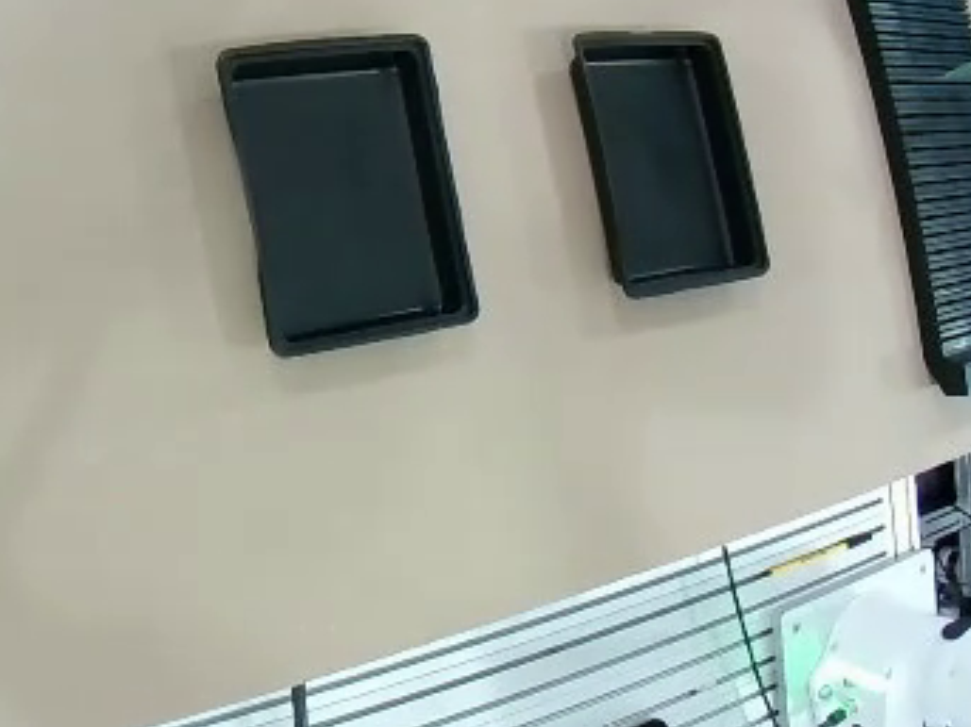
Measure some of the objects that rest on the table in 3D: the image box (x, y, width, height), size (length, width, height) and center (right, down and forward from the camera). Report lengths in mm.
- black plastic tray: [218, 37, 260, 319], [191, 134, 24], [-84, -109, 630] mm

